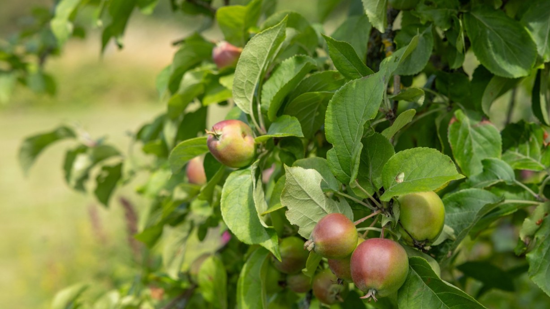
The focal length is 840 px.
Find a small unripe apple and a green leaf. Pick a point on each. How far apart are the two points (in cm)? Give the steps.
Small unripe apple: pixel (379, 268), depth ≈ 54.3 cm
Green leaf: pixel (351, 122), depth ≈ 58.3 cm
Difference in the image plane ≈ 10.0 cm
Depth difference = 58.3 − 54.3 = 4.0 cm
Straight-line distance = √(difference in the image plane² + depth difference²) = √(10.0² + 4.0²) = 10.8 cm
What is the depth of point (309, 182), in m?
0.59
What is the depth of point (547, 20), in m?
0.68
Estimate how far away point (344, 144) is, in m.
0.58
